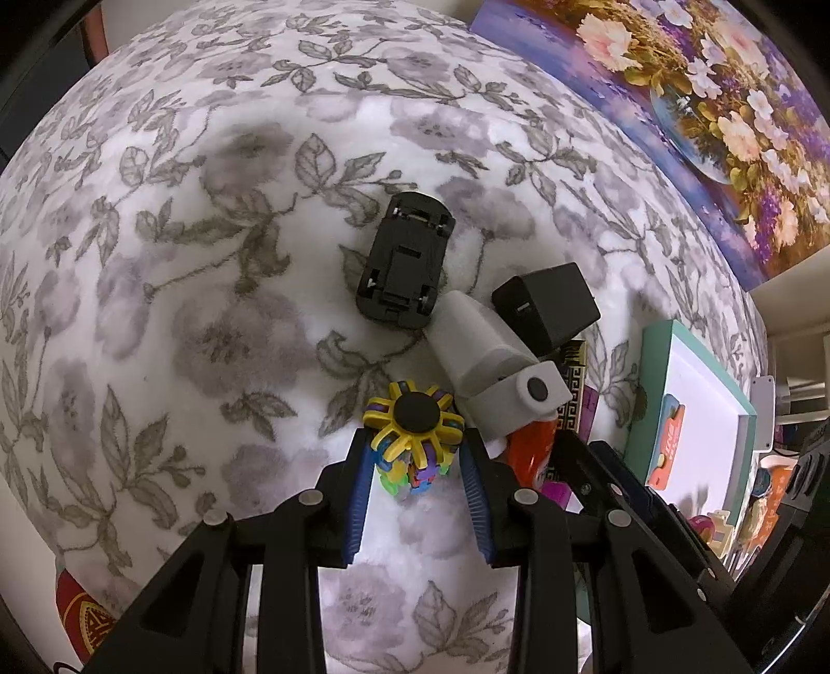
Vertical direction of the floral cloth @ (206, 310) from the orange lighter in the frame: up
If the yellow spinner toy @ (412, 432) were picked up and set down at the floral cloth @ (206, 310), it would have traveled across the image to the left.
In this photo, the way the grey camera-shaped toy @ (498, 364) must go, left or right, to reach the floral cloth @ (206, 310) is left.
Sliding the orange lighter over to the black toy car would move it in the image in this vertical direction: up.
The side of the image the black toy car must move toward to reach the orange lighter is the right.
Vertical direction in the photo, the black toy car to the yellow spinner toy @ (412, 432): down.
